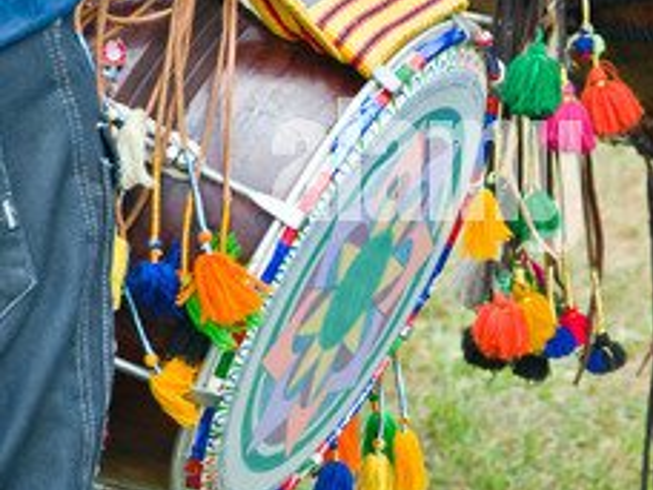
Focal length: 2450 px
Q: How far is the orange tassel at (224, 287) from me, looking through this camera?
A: Estimated at 140.2 centimeters.
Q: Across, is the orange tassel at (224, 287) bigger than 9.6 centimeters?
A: no
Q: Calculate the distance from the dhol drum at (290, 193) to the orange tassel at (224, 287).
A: That's roughly 7.3 centimeters.
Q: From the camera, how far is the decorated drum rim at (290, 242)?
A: I'd say 142.7 centimeters.
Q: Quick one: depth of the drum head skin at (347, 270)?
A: The drum head skin at (347, 270) sits about 150.4 centimeters away.
